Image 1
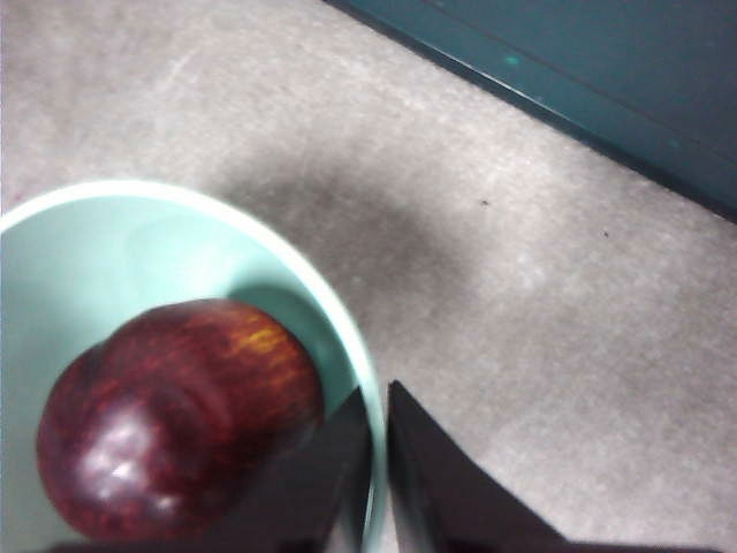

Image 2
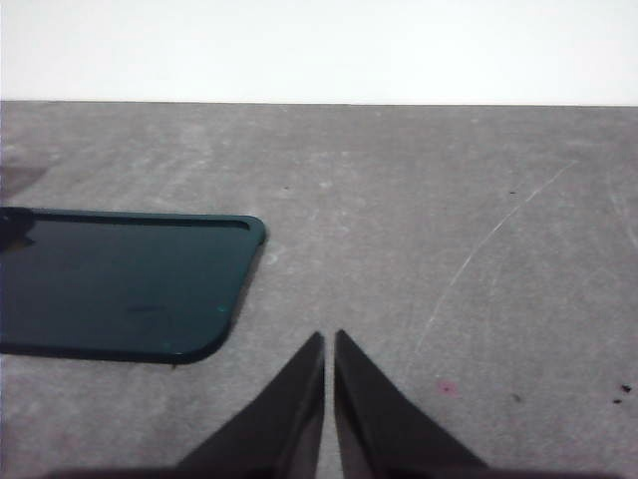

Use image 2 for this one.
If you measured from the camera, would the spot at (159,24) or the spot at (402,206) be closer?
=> The spot at (402,206)
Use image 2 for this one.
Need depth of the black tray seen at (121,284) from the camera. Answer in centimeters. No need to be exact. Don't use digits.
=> Thirty-three centimetres
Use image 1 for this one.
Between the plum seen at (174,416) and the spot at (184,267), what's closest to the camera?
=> The plum seen at (174,416)
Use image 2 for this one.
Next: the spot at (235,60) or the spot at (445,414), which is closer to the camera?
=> The spot at (445,414)
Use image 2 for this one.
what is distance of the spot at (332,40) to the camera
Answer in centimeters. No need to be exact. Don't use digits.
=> Sixty-four centimetres
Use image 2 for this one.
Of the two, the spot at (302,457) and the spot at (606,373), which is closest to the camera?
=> The spot at (302,457)
